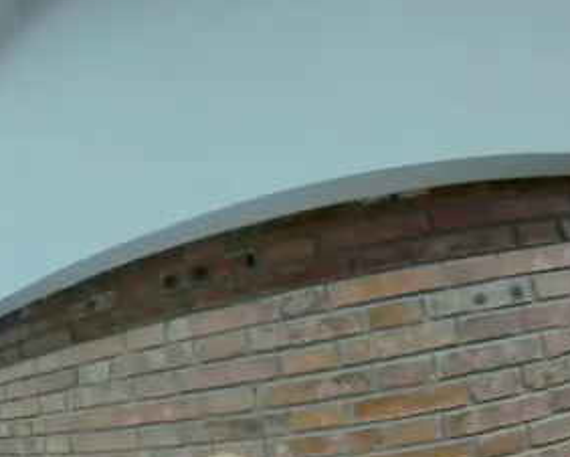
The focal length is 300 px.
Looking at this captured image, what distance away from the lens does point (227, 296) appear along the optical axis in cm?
64.6

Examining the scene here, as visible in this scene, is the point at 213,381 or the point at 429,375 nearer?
the point at 429,375

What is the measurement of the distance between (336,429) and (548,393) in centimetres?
46.1

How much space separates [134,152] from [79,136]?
0.214 m

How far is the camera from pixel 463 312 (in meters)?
0.557

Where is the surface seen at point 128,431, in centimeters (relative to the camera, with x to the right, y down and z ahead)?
(-37.9, 44.8, 55.5)

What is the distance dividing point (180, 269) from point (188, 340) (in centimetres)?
16.6

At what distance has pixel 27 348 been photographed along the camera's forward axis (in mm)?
700

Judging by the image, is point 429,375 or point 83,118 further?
point 83,118

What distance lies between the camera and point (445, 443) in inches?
17.90

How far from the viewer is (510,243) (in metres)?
0.598

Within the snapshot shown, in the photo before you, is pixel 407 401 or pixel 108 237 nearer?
pixel 407 401

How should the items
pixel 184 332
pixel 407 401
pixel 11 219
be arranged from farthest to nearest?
1. pixel 11 219
2. pixel 184 332
3. pixel 407 401

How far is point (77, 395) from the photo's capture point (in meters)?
0.614

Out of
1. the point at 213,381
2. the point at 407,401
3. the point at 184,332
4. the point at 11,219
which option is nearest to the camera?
the point at 407,401

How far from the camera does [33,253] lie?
62.9 centimetres

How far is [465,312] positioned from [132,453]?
81.6 cm

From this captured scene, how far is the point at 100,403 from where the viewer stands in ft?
1.951

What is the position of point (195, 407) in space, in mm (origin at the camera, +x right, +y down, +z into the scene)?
(-197, 369, 557)

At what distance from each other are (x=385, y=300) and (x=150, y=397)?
56.2cm

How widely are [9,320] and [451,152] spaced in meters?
1.240

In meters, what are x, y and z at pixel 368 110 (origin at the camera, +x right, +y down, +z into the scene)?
(0.152, -0.224, 0.597)

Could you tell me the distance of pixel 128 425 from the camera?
0.561m
